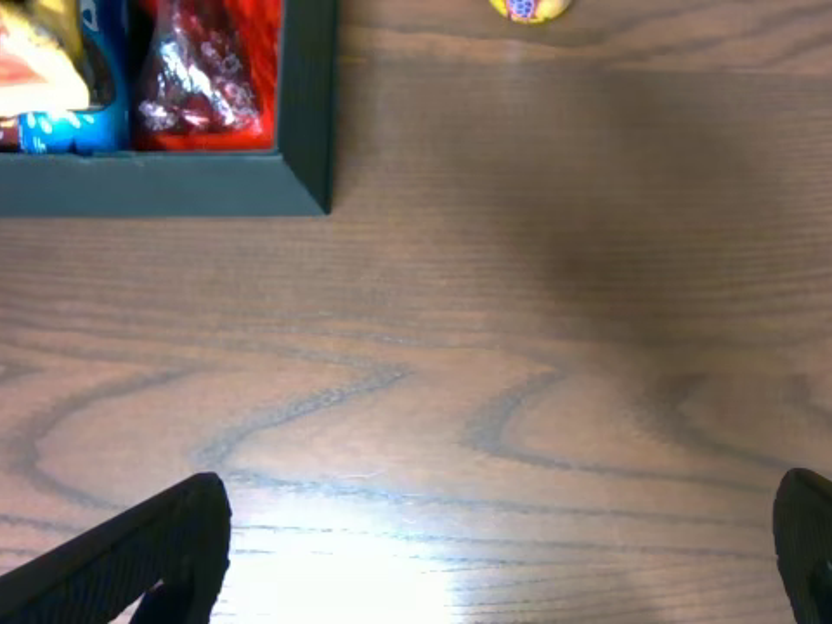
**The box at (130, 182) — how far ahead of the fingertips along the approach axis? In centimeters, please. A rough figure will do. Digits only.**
18

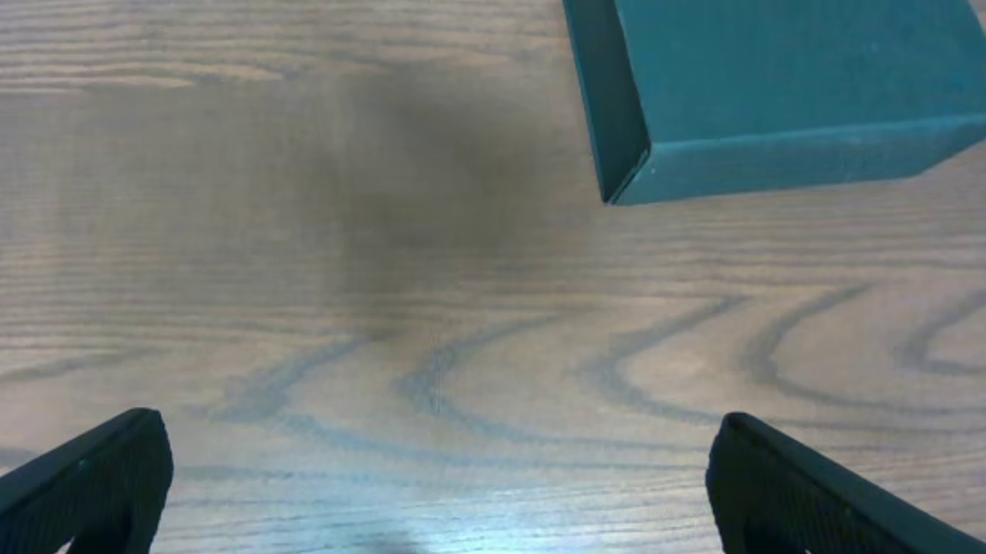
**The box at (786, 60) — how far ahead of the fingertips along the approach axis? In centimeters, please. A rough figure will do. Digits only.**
25

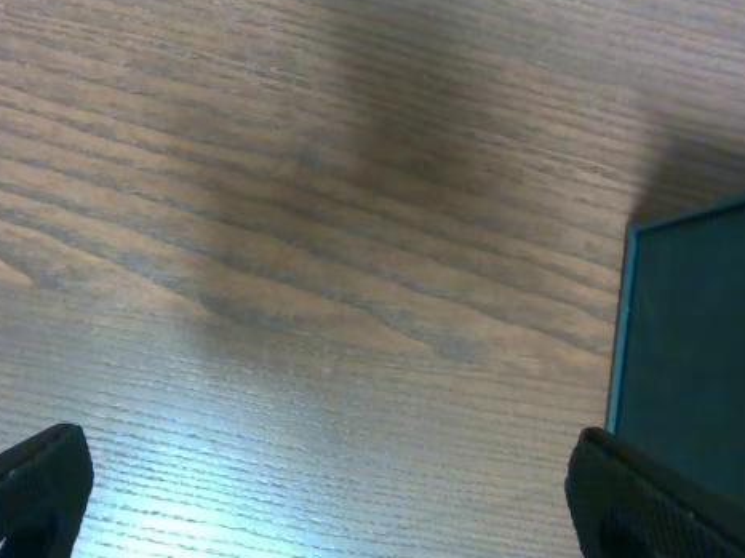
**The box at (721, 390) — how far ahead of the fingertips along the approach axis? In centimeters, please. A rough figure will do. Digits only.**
6

